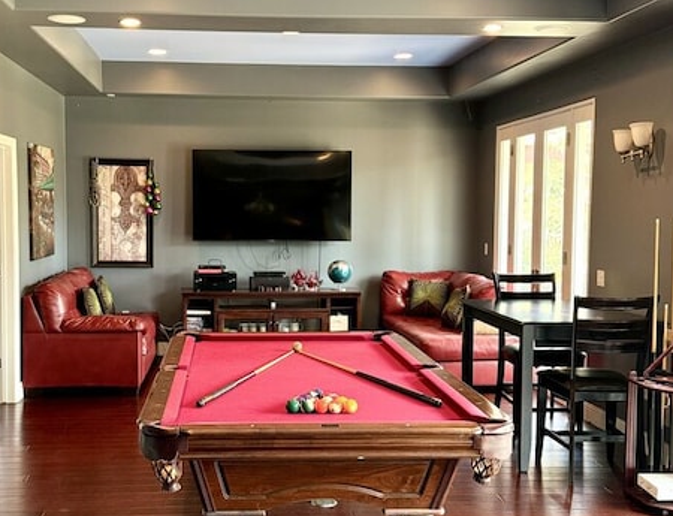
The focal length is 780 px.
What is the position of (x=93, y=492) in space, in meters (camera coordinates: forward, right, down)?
(4.18, -1.33, 1.29)

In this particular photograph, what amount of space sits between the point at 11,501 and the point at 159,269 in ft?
14.2

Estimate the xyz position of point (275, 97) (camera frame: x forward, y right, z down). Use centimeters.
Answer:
(794, -62, -163)

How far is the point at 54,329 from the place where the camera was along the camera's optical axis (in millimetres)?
6218

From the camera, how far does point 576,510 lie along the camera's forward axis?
4.12 m

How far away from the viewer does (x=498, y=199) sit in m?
8.03

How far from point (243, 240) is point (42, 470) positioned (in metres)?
4.02

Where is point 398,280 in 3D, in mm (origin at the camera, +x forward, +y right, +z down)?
(8245, 648, 237)

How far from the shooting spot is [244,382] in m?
3.37

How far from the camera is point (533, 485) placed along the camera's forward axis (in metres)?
4.50

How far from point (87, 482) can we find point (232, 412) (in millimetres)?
1934

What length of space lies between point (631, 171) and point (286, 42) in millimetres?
2947

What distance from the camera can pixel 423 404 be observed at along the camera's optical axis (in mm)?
3032

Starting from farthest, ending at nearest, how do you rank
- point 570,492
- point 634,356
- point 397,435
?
point 634,356, point 570,492, point 397,435

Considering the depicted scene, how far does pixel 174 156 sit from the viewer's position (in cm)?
815

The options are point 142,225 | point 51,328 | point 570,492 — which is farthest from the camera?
point 142,225

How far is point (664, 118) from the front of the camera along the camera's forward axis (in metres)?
5.02

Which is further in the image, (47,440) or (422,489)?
(47,440)

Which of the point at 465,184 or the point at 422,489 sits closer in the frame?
the point at 422,489

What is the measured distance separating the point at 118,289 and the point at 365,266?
2.67 meters

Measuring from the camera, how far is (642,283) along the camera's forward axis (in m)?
5.25

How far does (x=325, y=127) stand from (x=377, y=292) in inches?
73.8

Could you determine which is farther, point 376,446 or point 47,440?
point 47,440
